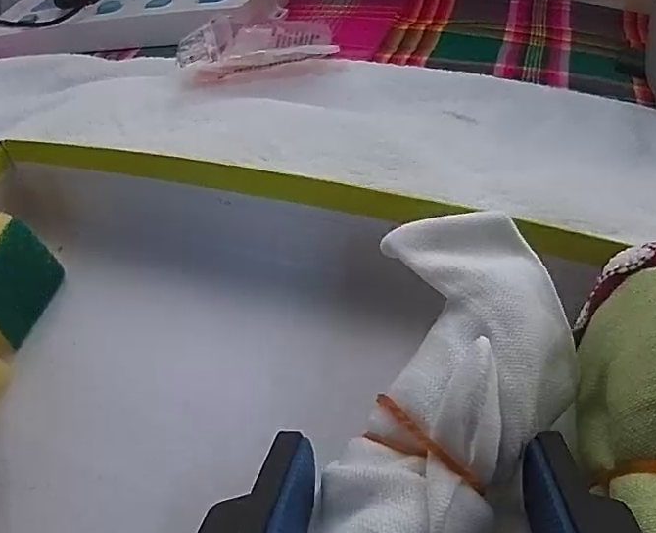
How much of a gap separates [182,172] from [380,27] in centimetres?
21.0

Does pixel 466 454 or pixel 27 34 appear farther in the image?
pixel 27 34

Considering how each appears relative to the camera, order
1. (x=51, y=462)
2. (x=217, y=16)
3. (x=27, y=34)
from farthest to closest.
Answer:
(x=27, y=34) → (x=217, y=16) → (x=51, y=462)

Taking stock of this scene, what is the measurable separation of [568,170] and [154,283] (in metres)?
0.16

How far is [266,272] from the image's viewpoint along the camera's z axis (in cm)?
18.5

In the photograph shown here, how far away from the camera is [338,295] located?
0.18 metres

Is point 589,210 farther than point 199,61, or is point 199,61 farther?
point 199,61

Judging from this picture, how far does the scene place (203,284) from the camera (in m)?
0.19

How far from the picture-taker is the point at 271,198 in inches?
6.94

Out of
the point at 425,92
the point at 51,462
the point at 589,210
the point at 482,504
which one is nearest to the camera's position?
the point at 482,504

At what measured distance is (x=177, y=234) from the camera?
0.20 metres

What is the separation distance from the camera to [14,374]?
17.3cm

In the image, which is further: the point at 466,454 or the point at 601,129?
the point at 601,129

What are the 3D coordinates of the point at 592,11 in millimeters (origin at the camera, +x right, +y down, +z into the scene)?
(170, -173, 347)

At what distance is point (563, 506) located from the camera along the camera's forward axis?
84mm

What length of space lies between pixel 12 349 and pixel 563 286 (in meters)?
0.17

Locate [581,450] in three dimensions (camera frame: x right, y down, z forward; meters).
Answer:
(0.053, 0.039, 0.116)

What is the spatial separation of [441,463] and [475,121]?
7.33 inches

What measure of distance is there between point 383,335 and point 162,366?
64 millimetres

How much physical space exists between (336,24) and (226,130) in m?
0.14

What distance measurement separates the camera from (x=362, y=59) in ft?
1.04

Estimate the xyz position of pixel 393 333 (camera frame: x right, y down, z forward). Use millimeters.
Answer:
(18, 19, 167)

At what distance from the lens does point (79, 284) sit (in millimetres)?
196
